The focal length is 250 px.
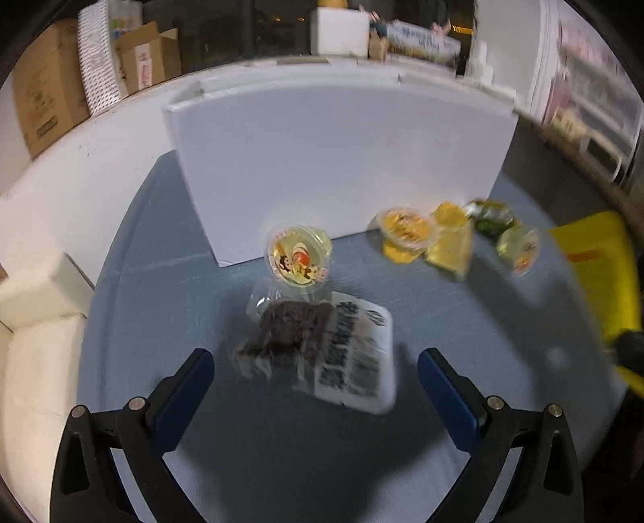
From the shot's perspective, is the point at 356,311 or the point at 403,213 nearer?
the point at 356,311

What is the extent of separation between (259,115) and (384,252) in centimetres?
13.0

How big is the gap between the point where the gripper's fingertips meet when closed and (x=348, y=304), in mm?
36

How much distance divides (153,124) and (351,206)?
1.279 feet

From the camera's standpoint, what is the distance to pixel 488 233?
196 mm

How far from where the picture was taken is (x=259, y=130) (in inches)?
4.19

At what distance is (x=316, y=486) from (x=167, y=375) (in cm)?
10.7

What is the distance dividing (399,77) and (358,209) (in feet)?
0.896

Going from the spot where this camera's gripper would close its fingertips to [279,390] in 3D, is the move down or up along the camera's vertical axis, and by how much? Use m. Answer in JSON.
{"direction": "down", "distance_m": 0.026}

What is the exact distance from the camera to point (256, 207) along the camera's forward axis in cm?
14.4

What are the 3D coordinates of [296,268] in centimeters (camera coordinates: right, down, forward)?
(-1.3, -0.6, 15.4)

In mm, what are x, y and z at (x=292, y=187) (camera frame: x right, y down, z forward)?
(-15, -55, 142)

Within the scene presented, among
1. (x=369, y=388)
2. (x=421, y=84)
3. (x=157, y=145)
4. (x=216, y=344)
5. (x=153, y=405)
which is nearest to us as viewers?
(x=153, y=405)

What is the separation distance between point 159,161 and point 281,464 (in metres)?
0.433

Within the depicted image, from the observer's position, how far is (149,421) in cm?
5.4

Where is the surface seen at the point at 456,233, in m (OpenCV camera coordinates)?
(0.100, -0.032, 0.157)

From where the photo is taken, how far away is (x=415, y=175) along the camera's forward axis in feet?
0.537

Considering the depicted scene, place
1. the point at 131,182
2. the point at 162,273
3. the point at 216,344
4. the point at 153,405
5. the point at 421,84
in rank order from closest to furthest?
the point at 153,405 < the point at 216,344 < the point at 162,273 < the point at 421,84 < the point at 131,182

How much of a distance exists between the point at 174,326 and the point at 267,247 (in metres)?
0.086

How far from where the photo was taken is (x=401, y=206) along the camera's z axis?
0.186 m

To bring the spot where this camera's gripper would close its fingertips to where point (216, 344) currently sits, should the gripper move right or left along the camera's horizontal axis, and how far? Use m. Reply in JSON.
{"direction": "left", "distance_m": 0.061}

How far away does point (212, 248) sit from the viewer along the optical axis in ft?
0.513

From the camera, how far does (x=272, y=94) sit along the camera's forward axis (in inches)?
3.66

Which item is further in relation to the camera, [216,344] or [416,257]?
[416,257]

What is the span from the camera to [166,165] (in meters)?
0.299

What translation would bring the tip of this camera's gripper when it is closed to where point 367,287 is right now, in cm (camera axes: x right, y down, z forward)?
(3.4, -2.8, 3.4)

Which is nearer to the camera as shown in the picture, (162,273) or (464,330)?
(464,330)
